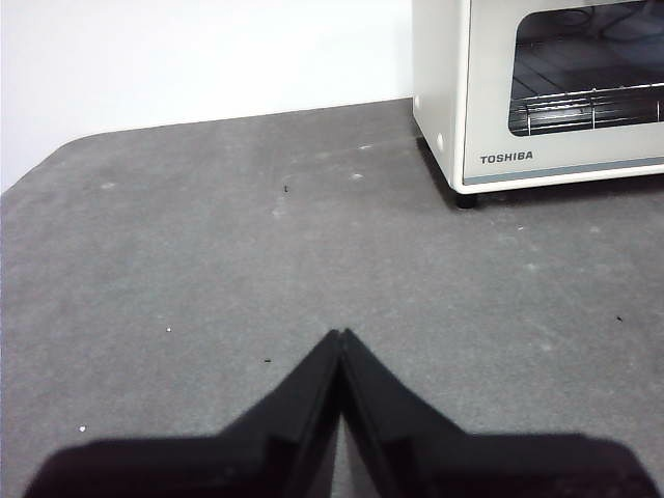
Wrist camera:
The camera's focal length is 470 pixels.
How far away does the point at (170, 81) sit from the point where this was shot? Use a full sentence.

The range from the camera to the point at (170, 81) is 67.0 centimetres.

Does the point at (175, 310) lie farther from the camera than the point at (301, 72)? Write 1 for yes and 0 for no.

0

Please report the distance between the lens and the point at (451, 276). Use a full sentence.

Seen from the camera, the point at (451, 276) lies at a depth of 34.1 centimetres.

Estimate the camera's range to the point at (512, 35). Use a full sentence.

The point at (512, 35) appears at a camera distance of 32.4 centimetres.

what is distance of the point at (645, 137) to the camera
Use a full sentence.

From where the picture was taken, the point at (645, 137) is about 37.0 centimetres away.

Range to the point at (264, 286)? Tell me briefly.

The depth of the point at (264, 286) is 35.2 centimetres.

